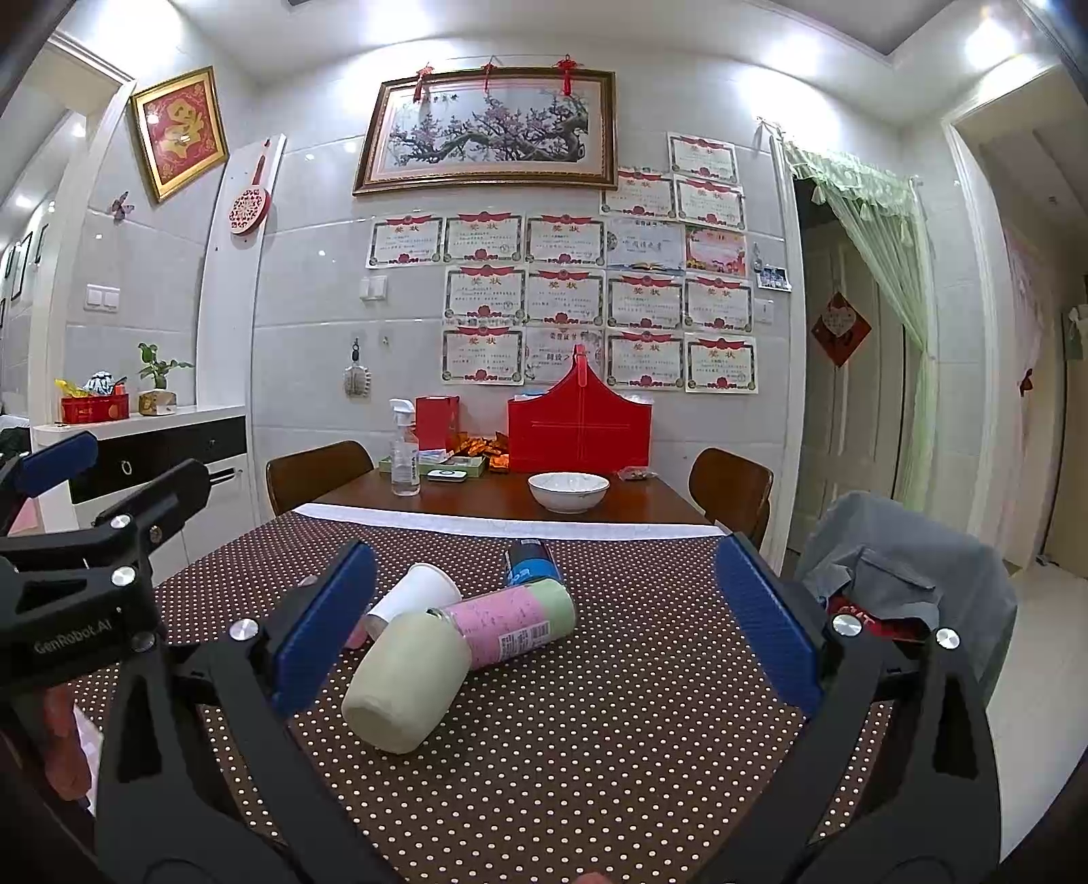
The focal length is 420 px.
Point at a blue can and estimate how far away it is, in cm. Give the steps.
Pixel: (530, 563)
Edges: (505, 563), (553, 560)
Size in pixels = √((553 − 505)² + (563 − 560)²) = 48 px
Actual size ≈ 5.7 cm
Depth = focal length × actual size ÷ size in pixels = 420 × 5.7 ÷ 48 = 49.9 cm
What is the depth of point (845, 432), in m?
1.889
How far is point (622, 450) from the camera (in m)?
1.205
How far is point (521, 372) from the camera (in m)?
1.389
